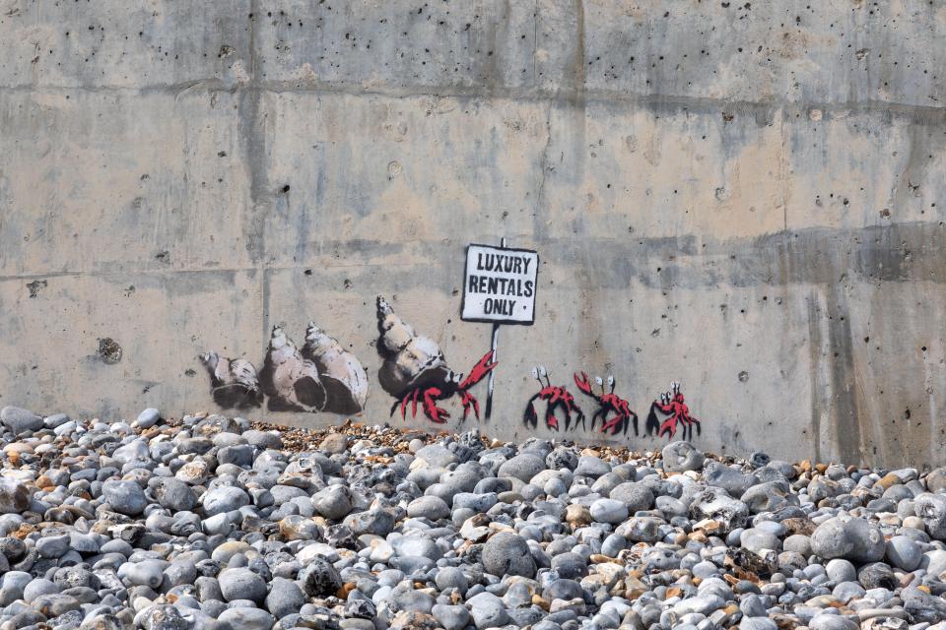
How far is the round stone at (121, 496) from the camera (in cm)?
992.2
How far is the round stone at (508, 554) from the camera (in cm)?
900.0
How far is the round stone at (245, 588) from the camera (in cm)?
827.3
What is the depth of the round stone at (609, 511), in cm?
1007.0
